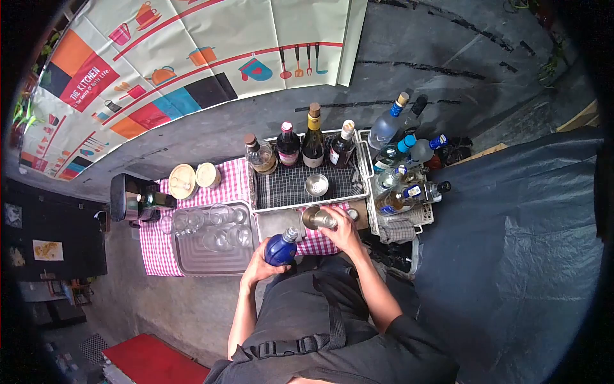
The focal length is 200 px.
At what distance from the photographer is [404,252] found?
78.7 centimetres

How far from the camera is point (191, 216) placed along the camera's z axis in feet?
2.411

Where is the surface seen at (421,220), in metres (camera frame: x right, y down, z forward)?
(0.460, 0.111, 0.700)

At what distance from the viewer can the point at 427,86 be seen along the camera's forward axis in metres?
0.451

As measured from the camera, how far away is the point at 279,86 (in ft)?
1.398

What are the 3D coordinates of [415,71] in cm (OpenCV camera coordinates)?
(28.1, -31.8, 38.8)

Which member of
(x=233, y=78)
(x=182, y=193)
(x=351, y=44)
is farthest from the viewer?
(x=182, y=193)

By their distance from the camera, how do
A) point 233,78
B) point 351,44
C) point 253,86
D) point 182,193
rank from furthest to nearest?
point 182,193
point 253,86
point 233,78
point 351,44

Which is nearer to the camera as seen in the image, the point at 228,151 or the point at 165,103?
the point at 165,103

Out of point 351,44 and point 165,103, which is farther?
point 165,103

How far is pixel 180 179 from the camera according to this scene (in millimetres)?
723

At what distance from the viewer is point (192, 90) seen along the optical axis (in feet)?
1.177

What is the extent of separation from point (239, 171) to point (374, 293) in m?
0.671

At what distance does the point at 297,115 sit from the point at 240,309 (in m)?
0.583

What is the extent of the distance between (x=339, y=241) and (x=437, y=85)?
559mm

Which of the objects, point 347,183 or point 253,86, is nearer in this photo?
point 253,86

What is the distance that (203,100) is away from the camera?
40.9cm

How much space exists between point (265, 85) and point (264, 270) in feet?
1.535

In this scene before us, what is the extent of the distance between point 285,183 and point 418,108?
1.738 ft

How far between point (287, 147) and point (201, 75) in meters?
0.315

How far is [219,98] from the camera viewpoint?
41.8 centimetres

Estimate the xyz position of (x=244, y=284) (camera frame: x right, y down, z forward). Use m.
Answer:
(-0.166, 0.239, 0.458)

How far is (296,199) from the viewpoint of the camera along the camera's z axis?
2.380 ft
